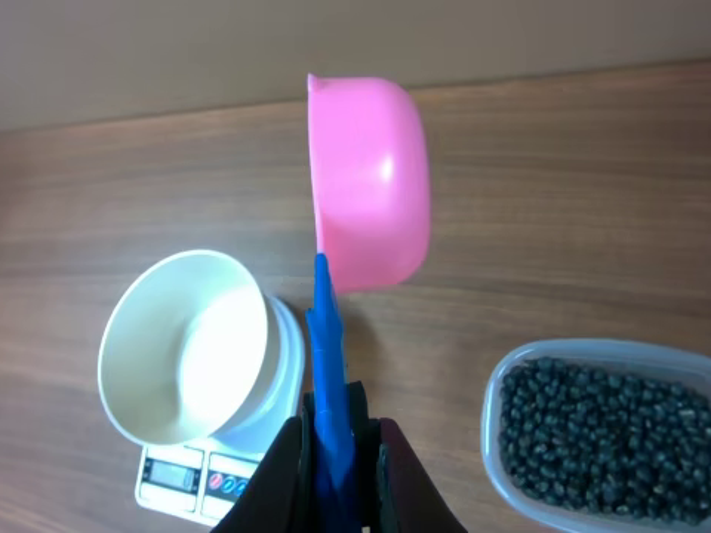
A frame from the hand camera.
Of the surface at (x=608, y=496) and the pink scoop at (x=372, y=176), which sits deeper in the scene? In terms of distance to the camera, between the surface at (x=608, y=496) and the pink scoop at (x=372, y=176) the larger belongs to the surface at (x=608, y=496).
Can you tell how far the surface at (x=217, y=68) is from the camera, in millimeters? From the viewpoint of this photo, the surface at (x=217, y=68) is 567 millimeters away.
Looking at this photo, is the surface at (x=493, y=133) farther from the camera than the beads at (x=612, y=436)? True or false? True
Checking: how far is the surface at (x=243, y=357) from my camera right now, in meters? The distance from the camera to the surface at (x=243, y=357) is 0.448 meters.
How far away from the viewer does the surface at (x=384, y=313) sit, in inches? The camera sees the surface at (x=384, y=313) at a depth of 18.1 inches.
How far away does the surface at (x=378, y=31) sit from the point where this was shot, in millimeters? Measured from the camera, the surface at (x=378, y=31) is 481 millimeters away.
